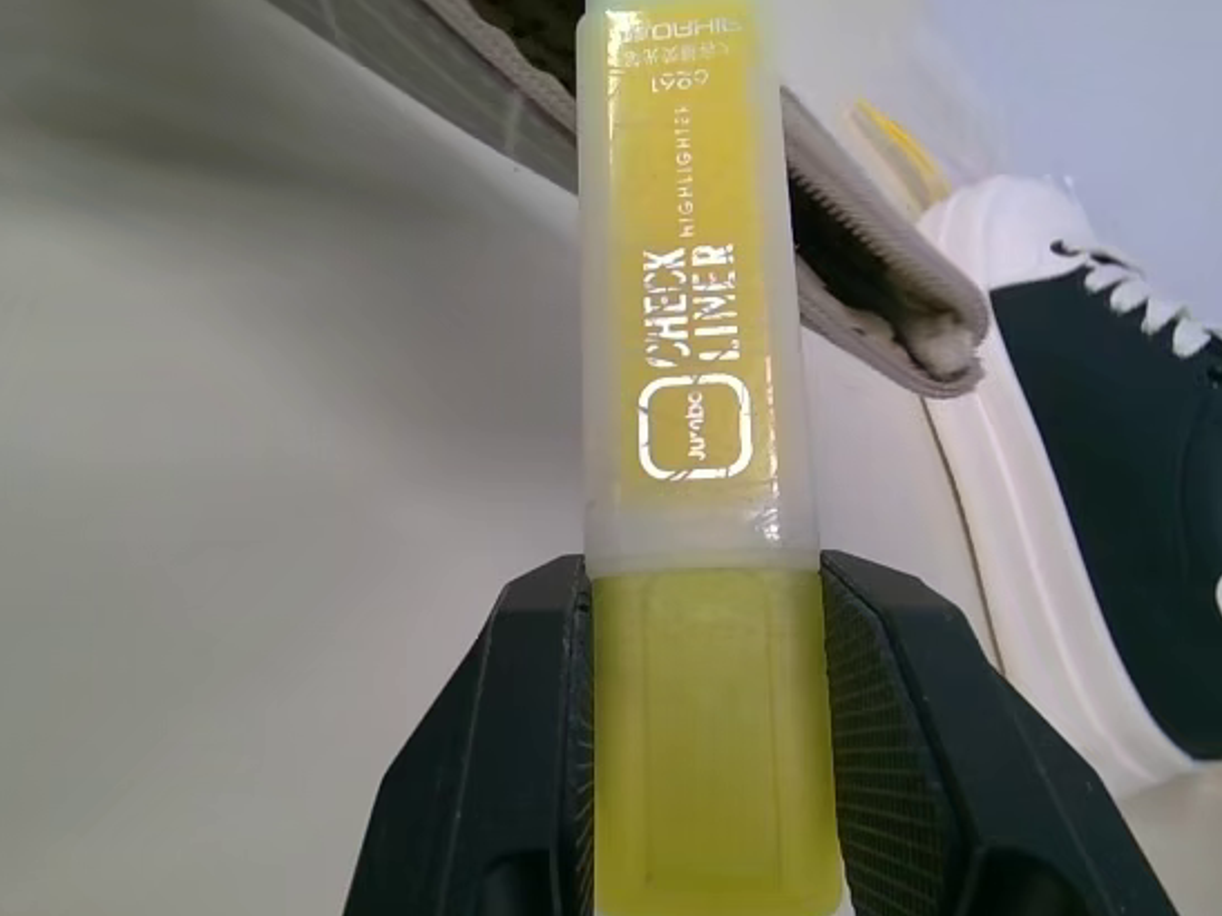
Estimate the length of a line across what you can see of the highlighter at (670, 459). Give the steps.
Physical size ~ 2.3 cm
Opposite edges: (585, 462), (806, 455)
Size in the image = sqrt((806 - 585)**2 + (462 - 455)**2) = 221 px
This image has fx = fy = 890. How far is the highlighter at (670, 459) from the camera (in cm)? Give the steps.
Distance = focal length * physical size / size in the image = 890 * 2.3 / 221 = 9.3 cm
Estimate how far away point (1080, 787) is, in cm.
6.0
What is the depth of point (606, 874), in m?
0.085
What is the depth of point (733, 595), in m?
0.088
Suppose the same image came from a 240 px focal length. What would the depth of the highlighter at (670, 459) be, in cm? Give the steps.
Distance = focal length * physical size / size in the image = 240 * 2.3 / 221 = 2.5 cm
